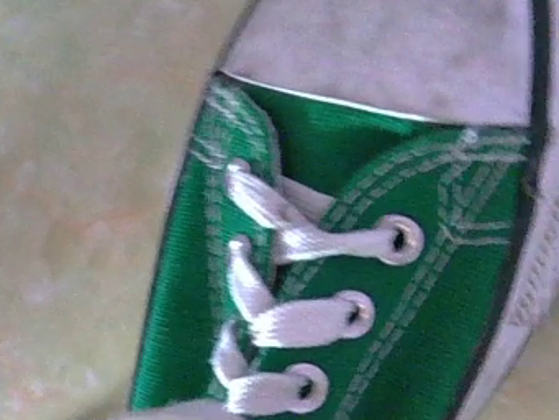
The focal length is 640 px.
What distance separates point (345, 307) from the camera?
0.119m

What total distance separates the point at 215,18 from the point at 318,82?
0.248ft

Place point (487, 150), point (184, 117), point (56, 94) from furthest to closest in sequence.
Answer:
point (56, 94) > point (184, 117) > point (487, 150)

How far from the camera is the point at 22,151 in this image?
8.75 inches

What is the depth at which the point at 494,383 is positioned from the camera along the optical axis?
0.131m

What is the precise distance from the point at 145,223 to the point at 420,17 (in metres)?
0.106

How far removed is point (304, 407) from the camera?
0.118 m

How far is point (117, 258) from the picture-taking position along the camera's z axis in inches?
7.78

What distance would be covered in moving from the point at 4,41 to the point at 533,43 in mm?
187

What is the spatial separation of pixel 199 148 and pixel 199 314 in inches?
1.56

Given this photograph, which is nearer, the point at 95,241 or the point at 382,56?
the point at 382,56

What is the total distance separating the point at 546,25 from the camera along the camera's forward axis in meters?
0.121

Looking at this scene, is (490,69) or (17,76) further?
(17,76)

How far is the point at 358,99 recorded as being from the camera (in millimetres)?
125

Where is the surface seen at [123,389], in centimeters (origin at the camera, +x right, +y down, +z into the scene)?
(-4.8, 5.5, 19.0)

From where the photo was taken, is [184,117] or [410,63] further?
[184,117]

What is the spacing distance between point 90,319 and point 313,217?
0.103 metres

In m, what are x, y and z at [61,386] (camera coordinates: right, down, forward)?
(-0.071, 0.057, 0.201)

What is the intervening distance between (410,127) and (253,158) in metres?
0.035

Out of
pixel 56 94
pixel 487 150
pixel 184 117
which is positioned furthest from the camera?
pixel 56 94

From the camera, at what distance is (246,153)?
0.140m

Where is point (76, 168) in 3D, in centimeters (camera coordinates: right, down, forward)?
(-6.7, -1.3, 21.0)

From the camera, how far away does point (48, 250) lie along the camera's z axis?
0.211 metres
